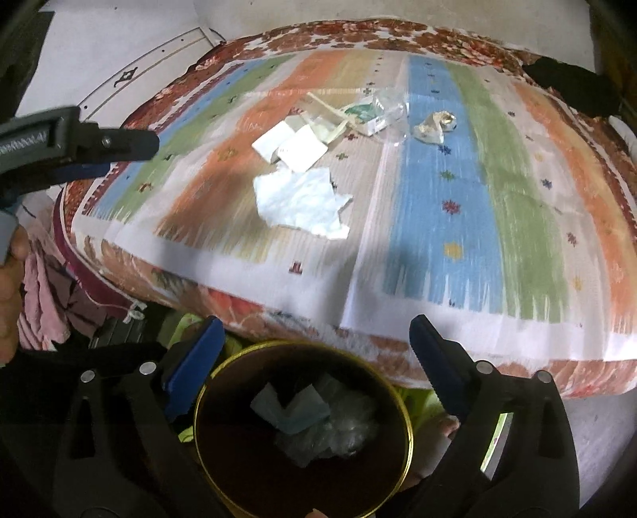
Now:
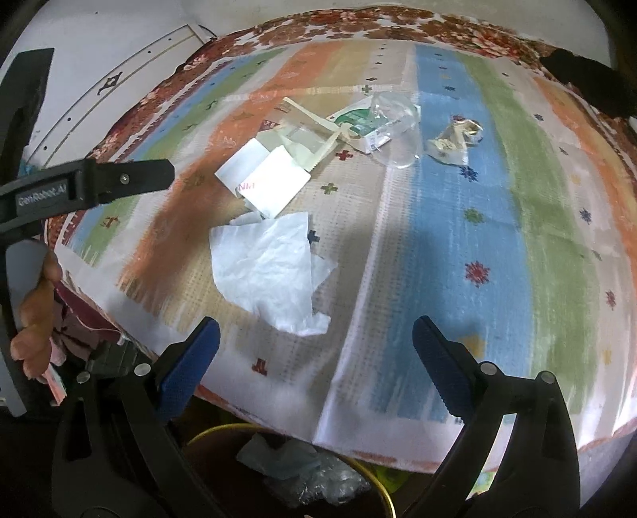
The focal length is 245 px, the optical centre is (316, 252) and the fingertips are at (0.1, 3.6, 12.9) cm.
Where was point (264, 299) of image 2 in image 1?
[302, 215]
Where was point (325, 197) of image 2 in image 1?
[339, 161]
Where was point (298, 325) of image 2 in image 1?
[328, 230]
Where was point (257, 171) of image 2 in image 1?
[289, 140]
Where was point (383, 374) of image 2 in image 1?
[390, 266]
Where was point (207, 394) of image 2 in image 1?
[243, 306]
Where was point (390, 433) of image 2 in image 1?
[401, 314]
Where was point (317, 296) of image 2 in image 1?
[340, 213]
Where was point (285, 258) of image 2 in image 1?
[315, 193]
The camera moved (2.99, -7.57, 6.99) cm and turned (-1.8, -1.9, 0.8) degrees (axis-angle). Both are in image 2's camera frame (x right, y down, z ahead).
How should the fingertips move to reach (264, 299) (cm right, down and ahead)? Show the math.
Match in image 1: (302, 215)
Lens distortion: small
Without the rotation = (302, 215) rotated by (1.8, 1.9, -0.8) degrees = (310, 207)
Disparity in y = 207 - 299 = -92 px
Pixels from centre = 207 - 252 = -45 px
Depth = (focal length × move down - pixels from centre × move ahead) / disparity = (245 × (-7.57) - (-45) × 6.99) / (-92) = (-1854.65 - (-314.55)) / (-92) = -1540.1 / (-92) = 16.7 cm
Right of the camera = (x - centre x) × depth / focal length = (264 - 316) × 16.7 / 245 = -3.5 cm
Down from the camera = (y - centre y) × depth / focal length = (299 - 252) × 16.7 / 245 = 3.2 cm
Offset = (right, down, depth) - fingertips = (-3.5, 3.2, 16.7) - (0.1, 3.6, 12.9) = (-3.6, -0.4, 3.8) cm
Would the fingertips close on that exact spot? no
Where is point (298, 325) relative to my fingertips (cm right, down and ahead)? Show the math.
Match in image 1: (328, 230)
Lens distortion: small
Without the rotation = (328, 230) rotated by (1.8, 1.9, -0.8) degrees = (336, 222)
Disparity in y = 222 - 325 = -103 px
Pixels from centre = 222 - 252 = -30 px
Depth = (focal length × move down - pixels from centre × move ahead) / disparity = (245 × (-7.57) - (-30) × 6.99) / (-103) = (-1854.65 - (-209.7)) / (-103) = -1644.95 / (-103) = 16.0 cm
Right of the camera ≈ -1.2 cm
Down from the camera ≈ 4.9 cm
Offset = (right, down, depth) - fingertips = (-1.2, 4.9, 16.0) - (0.1, 3.6, 12.9) = (-1.3, 1.3, 3.1) cm
Would the fingertips close on that exact spot? no
